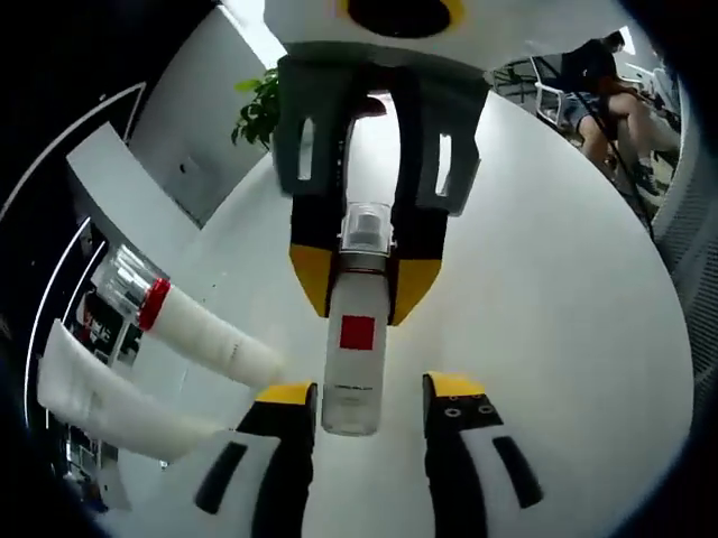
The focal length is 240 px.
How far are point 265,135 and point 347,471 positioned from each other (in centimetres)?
86.5

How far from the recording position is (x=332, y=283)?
116mm

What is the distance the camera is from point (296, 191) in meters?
0.092

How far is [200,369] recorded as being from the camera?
0.822 ft

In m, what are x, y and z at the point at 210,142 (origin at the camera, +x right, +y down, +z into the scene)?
(-1.714, -1.419, 1.968)

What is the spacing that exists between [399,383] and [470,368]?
4.5cm

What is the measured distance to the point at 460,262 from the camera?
16.9cm

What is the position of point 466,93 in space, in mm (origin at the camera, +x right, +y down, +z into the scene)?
(40, -68, 66)

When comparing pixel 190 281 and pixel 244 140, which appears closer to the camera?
pixel 190 281

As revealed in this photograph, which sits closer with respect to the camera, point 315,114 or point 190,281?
point 315,114

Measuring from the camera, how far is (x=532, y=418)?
3.28 inches

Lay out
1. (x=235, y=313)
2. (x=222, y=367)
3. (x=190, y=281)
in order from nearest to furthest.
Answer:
(x=222, y=367)
(x=235, y=313)
(x=190, y=281)

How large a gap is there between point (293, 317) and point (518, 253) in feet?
0.675

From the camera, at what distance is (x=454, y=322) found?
0.473 feet

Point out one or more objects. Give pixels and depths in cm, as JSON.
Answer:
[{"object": "round white table", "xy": [561, 291], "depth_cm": 11.4}]

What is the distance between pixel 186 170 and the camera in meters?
2.142

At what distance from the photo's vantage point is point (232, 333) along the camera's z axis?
0.518ft

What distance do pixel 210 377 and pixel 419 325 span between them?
26.1cm
